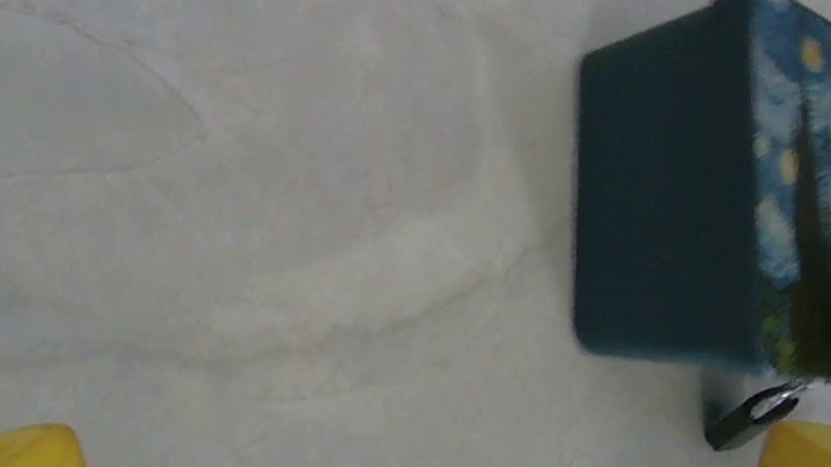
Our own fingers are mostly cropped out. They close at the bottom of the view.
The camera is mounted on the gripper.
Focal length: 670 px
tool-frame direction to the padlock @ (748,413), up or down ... down
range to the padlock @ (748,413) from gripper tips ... 239 mm
